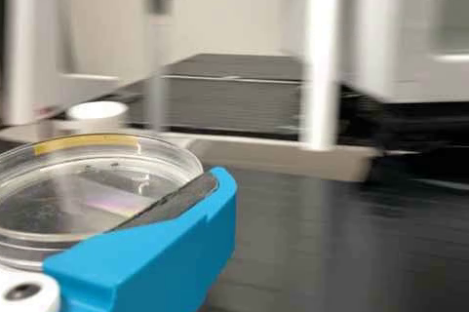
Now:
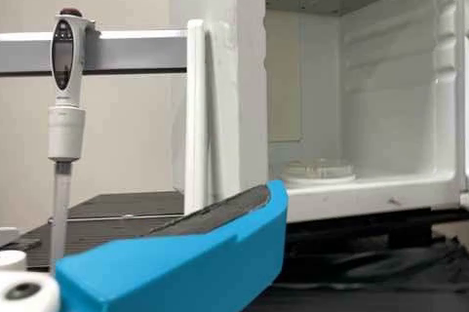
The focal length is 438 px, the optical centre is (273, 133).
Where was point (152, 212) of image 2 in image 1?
[259, 75]
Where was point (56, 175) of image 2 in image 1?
[147, 14]
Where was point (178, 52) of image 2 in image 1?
out of view
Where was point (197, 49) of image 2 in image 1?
out of view
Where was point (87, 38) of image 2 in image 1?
out of view
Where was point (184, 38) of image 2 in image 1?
out of view
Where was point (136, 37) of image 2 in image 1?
out of view
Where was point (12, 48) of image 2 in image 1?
out of view
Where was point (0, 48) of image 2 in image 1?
out of view
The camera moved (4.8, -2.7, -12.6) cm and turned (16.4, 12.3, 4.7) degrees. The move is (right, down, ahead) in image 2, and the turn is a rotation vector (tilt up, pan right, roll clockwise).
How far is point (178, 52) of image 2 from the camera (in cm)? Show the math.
In image 1: out of view, so can't triangulate
Depth by eye ≈ 48.4 cm
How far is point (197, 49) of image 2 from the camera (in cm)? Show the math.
In image 1: out of view, so can't triangulate
Depth by eye ≈ 46.8 cm
